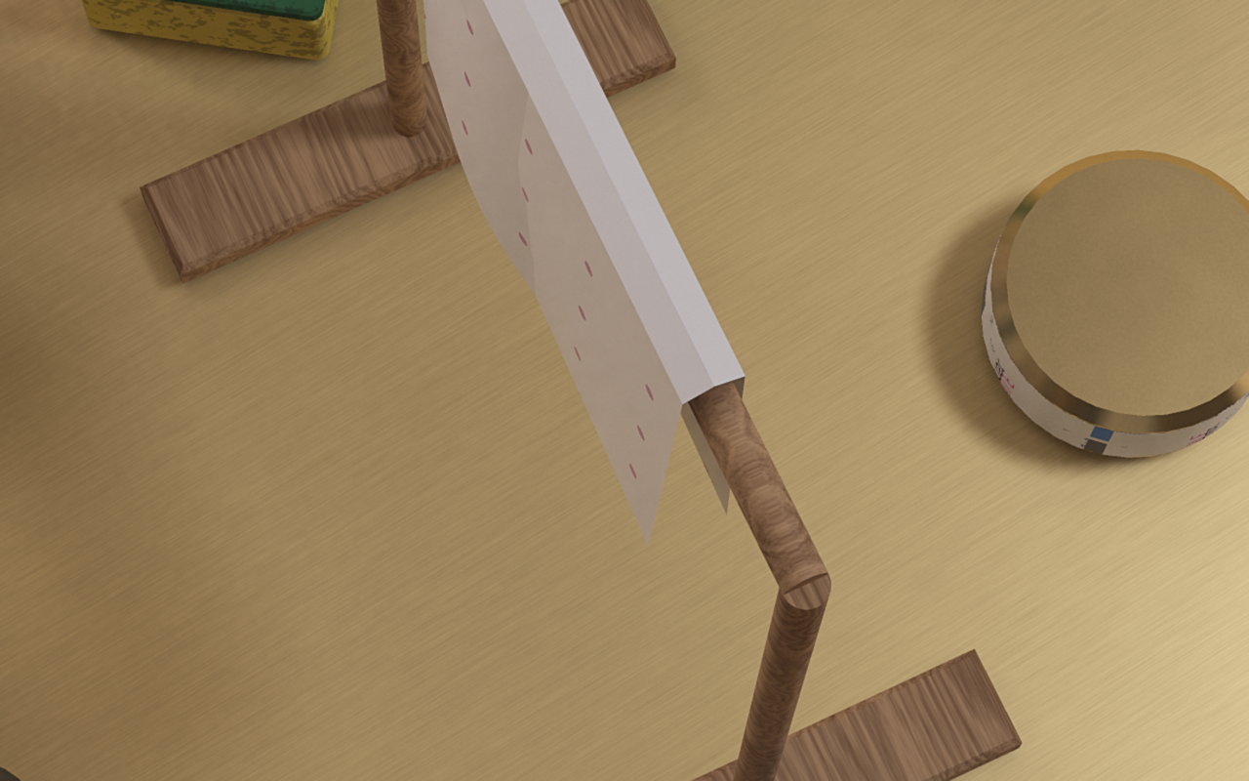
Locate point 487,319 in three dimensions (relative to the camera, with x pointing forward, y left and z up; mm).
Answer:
(1133, 40, 21)

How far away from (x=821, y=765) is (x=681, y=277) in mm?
297

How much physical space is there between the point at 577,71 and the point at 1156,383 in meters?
0.313

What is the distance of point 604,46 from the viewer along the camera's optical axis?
1.144 metres

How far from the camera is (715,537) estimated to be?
3.661 ft

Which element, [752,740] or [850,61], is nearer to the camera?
[752,740]

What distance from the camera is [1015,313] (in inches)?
43.28

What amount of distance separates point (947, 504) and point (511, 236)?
0.769ft

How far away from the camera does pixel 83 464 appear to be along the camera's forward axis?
1.119 metres

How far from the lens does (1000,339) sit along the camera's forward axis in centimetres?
110.3

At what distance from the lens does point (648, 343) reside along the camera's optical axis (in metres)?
0.824

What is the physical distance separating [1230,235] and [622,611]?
8.07 inches

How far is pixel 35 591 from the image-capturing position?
3.636 feet

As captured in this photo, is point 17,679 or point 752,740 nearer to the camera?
point 752,740

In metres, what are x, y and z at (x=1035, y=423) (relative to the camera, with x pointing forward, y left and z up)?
(1.122, -0.119, -0.009)

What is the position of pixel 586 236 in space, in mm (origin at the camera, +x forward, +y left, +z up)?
(840, 8, 33)

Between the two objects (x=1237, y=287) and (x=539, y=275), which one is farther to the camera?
(x=1237, y=287)

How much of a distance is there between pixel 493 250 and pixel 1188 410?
209 mm

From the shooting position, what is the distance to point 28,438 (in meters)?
1.121

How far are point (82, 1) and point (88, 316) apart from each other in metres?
0.093

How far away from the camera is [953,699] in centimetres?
109.2
